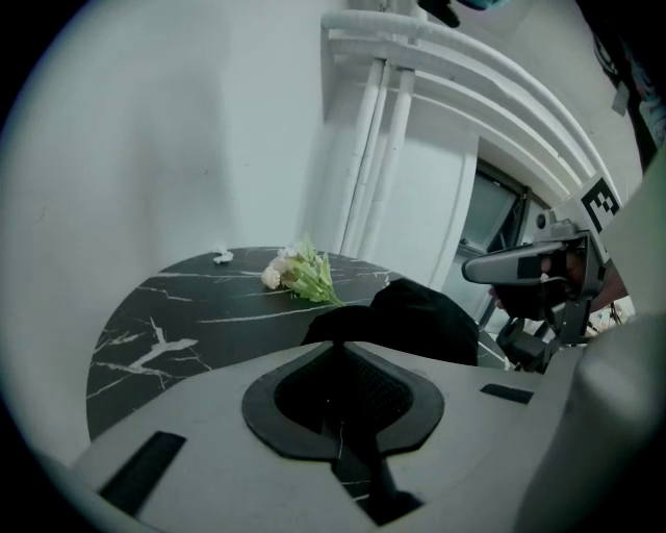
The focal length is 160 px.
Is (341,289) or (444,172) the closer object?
(341,289)

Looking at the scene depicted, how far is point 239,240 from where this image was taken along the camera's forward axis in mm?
517

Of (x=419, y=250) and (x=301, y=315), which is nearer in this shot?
(x=301, y=315)

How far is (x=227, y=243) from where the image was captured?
46.0 cm

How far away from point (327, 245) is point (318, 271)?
75.5 cm

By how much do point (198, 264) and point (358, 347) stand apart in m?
0.42

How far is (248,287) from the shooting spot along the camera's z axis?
290 millimetres

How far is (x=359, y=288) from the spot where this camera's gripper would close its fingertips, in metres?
0.30

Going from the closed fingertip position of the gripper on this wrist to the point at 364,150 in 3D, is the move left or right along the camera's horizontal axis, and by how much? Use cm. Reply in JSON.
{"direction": "right", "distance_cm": 14.2}

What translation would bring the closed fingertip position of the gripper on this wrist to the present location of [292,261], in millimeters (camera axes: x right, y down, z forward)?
(-98, -59, 202)

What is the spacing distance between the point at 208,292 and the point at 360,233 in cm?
77.8

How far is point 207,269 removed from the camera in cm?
31.0

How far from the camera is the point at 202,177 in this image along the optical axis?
30.2cm

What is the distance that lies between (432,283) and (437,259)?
187 millimetres

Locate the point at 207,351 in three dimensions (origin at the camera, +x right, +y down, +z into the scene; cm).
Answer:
(-15.0, 10.0, 13.8)

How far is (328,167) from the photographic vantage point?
3.136ft

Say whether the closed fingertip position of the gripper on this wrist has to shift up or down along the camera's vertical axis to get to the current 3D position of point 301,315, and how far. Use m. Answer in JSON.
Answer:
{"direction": "down", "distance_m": 0.032}

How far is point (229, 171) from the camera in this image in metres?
0.38

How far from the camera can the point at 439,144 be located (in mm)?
816

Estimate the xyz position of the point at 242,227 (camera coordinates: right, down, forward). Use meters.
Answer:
(-0.344, -0.136, 0.517)

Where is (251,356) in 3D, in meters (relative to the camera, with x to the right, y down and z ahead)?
(-0.100, 0.106, 0.154)

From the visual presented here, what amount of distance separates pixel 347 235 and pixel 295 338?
0.75m

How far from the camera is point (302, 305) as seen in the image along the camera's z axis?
28.1cm

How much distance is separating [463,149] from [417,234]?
2.432 ft

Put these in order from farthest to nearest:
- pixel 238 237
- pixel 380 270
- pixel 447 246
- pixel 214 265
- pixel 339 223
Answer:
pixel 447 246 → pixel 339 223 → pixel 380 270 → pixel 238 237 → pixel 214 265

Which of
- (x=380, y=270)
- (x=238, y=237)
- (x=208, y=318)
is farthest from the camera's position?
(x=380, y=270)
